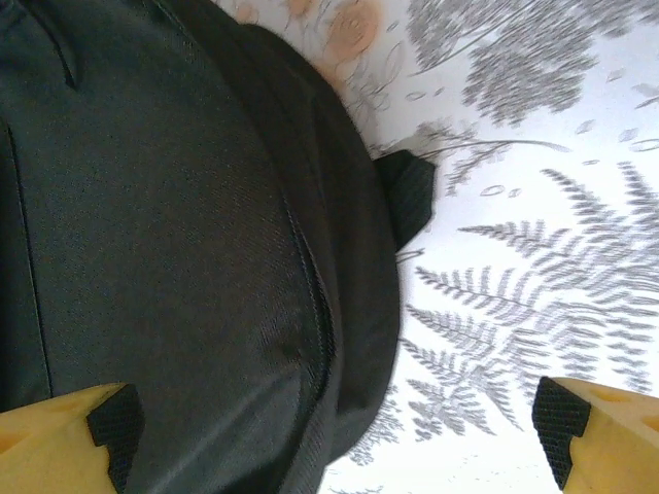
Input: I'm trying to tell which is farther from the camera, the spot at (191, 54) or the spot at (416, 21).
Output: spot at (416, 21)
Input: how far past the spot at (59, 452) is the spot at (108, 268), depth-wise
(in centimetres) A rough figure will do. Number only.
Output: 11
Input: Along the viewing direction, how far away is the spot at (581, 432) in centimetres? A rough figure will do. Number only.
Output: 8
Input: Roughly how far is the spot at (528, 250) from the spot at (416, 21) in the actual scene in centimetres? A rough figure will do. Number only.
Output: 12
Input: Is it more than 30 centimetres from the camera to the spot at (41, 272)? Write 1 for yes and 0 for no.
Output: 0
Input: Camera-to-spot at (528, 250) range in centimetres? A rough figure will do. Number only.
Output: 18
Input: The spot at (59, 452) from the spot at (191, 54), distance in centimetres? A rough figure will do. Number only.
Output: 12
